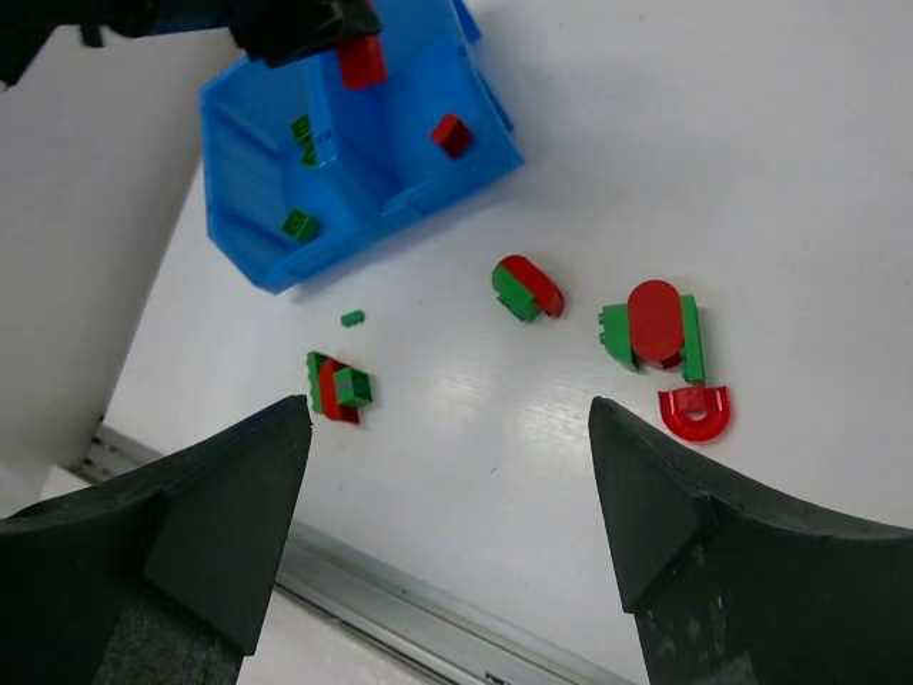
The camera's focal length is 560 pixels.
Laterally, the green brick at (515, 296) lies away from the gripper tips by 4.3 centimeters right.
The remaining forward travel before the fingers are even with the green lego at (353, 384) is 22.4 centimeters.
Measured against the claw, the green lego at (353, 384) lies left.
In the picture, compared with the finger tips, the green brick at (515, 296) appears higher.
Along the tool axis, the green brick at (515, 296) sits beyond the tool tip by 25.0 centimeters.
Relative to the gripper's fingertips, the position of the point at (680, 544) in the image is lower.
